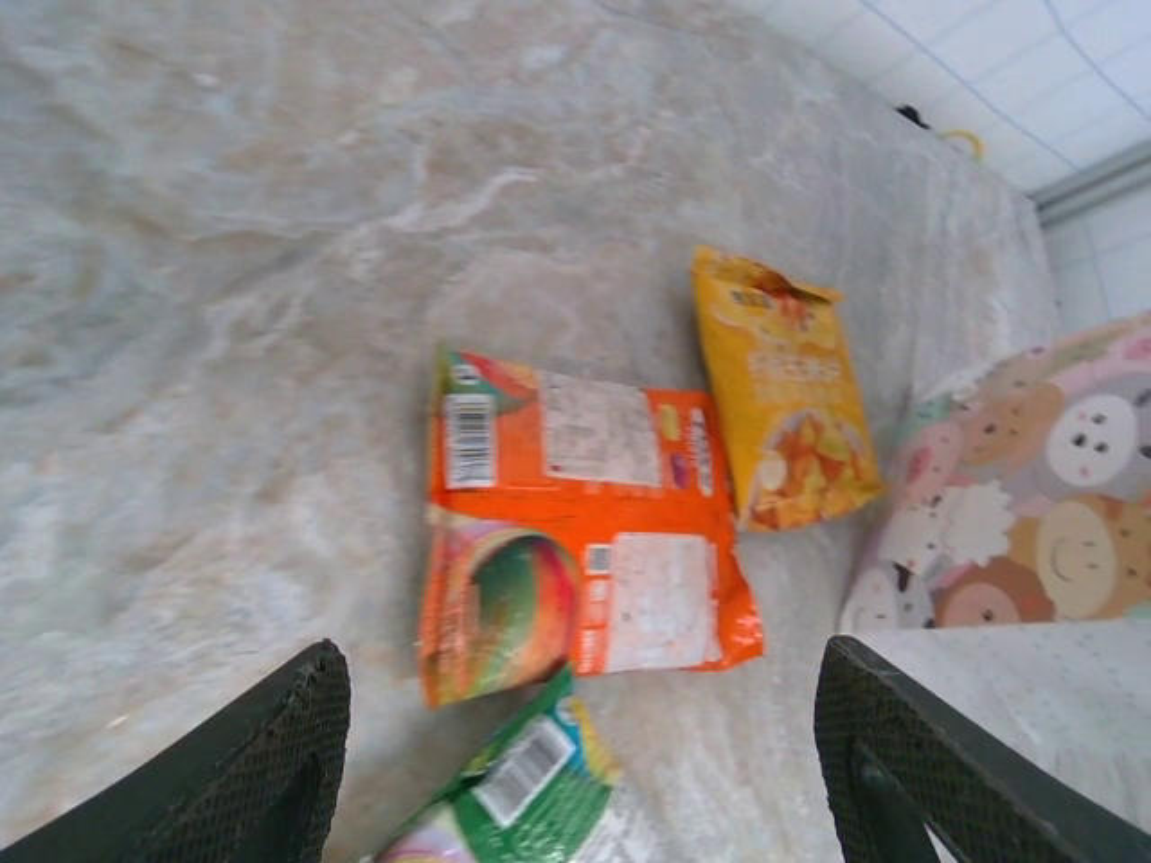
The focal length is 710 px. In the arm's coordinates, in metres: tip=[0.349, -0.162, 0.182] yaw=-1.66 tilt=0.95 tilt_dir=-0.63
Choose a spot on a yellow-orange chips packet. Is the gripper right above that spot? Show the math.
Yellow-orange chips packet: pixel (801, 457)
Going straight down, the gripper lands at: (275, 659)
Gap right in the picture ≈ 0.253 m
Gap up in the picture ≈ 0.100 m
Picture right, in the arm's axes = (cos(yaw), sin(yaw)) = (cos(-1.66), sin(-1.66)) = (-0.089, -0.996)
Picture up, in the arm's axes = (-sin(yaw), cos(yaw)) = (0.996, -0.089)
Move = gap right × picture right + gap up × picture up = 0.253 × (-0.089, -0.996) + 0.100 × (0.996, -0.089) = (0.077, -0.261) m
Target = tip + move = (0.349, -0.162) + (0.077, -0.261) = (0.426, -0.423) m
Distance to move = √(0.077² + (-0.261)²) = 0.272 m
Lined up (within 0.02 m)? 0.272 ≥ 0.02, so no
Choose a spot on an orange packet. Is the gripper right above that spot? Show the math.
Orange packet: pixel (581, 504)
Going straight down, the gripper lands at: (275, 659)
Gap right in the picture ≈ 0.103 m
Gap up in the picture ≈ 0.058 m
Picture right, in the arm's axes = (cos(yaw), sin(yaw)) = (cos(-1.66), sin(-1.66)) = (-0.089, -0.996)
Picture up, in the arm's axes = (-sin(yaw), cos(yaw)) = (0.996, -0.089)
Move = gap right × picture right + gap up × picture up = 0.103 × (-0.089, -0.996) + 0.058 × (0.996, -0.089) = (0.049, -0.108) m
Target = tip + move = (0.349, -0.162) + (0.049, -0.108) = (0.398, -0.270) m
Distance to move = √(0.049² + (-0.108)²) = 0.119 m
Lined up (within 0.02 m)? 0.119 ≥ 0.02, so no
